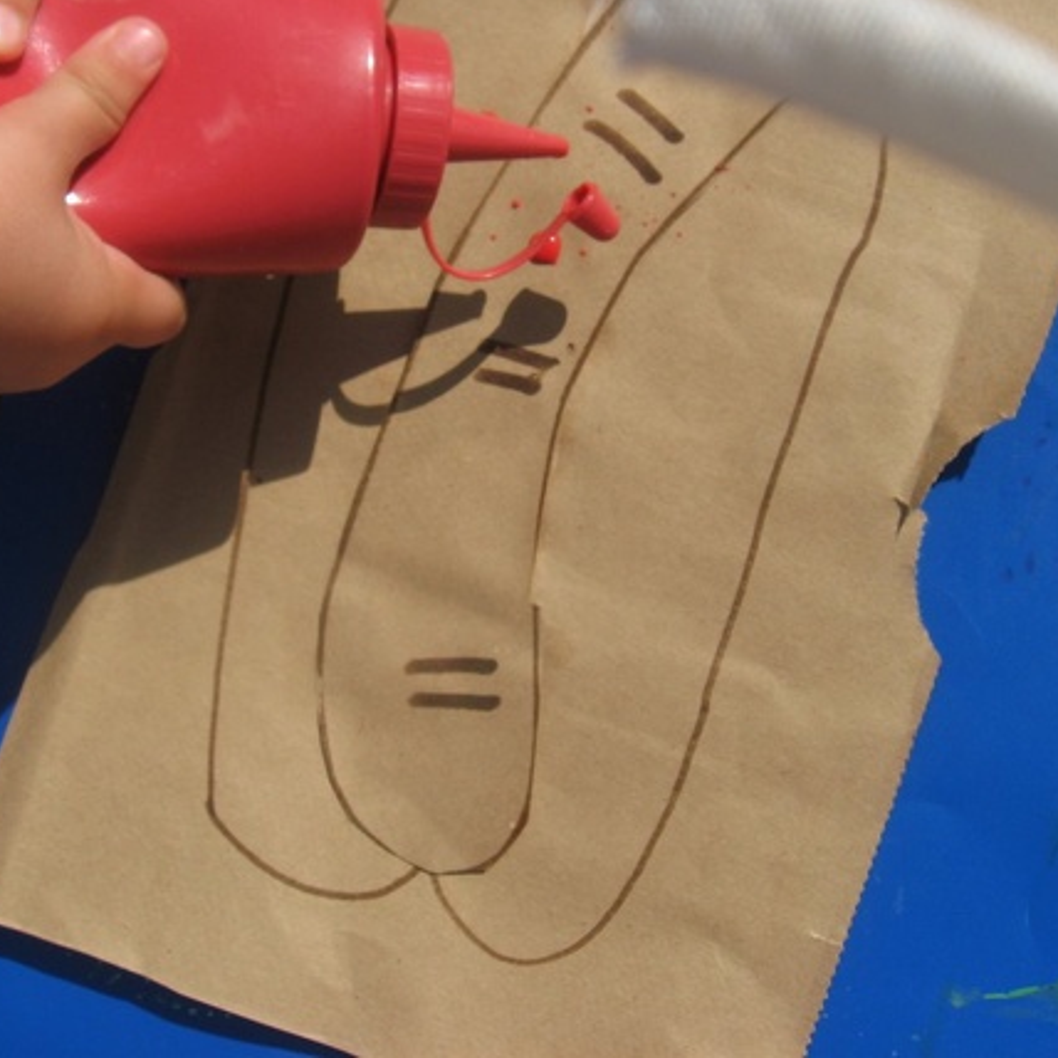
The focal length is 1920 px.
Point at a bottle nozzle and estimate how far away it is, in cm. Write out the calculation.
Position in the image: (498, 139)
Edge pixels: (451, 134), (567, 147)
Apparent size = √((567 - 451)² + (147 - 134)²) = 117 px
Actual size ≈ 2.7 cm
Depth = focal length · actual size / apparent size = 1920 · 2.7 / 117 = 44.3 cm
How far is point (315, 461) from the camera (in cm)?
47.9
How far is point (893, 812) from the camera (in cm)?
48.2
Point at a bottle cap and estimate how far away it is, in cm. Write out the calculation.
Position in the image: (438, 132)
Edge pixels: (421, 223), (441, 38)
Apparent size = √((441 - 421)² + (223 - 38)²) = 186 px
Actual size ≈ 4.1 cm
Depth = focal length · actual size / apparent size = 1920 · 4.1 / 186 = 42.3 cm
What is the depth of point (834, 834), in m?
0.472
